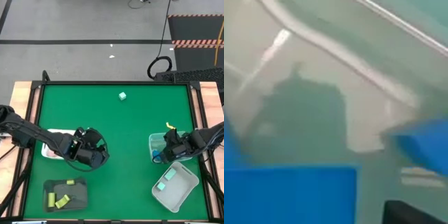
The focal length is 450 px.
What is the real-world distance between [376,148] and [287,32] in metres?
0.057

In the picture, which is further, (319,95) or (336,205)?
(319,95)

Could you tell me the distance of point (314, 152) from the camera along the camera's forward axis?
0.576 ft

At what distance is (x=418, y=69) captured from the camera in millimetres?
179

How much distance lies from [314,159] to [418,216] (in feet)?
0.267

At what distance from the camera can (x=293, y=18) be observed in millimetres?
175

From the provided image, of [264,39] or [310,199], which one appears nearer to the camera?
[310,199]

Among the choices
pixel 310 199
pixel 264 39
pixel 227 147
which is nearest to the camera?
pixel 310 199

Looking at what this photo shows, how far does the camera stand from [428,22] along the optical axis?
17.9cm

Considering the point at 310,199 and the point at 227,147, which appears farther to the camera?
the point at 227,147

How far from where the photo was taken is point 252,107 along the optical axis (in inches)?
6.85

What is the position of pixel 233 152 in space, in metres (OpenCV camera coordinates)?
(-0.036, 0.014, 0.153)

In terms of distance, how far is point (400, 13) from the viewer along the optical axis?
178mm

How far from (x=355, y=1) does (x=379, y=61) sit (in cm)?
2.4

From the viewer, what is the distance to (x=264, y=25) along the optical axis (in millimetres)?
174

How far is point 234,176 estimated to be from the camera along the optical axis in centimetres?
9.7

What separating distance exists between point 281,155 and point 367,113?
0.037 metres

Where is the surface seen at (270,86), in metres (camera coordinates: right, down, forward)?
(-0.026, -0.010, 0.175)

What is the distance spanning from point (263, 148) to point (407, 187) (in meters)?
0.058

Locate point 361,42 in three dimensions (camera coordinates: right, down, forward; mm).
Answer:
(9, -26, 177)

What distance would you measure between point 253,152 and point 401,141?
0.184ft

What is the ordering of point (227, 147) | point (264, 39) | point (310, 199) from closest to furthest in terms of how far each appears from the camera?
point (310, 199), point (227, 147), point (264, 39)

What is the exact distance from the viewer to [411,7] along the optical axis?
17.9cm
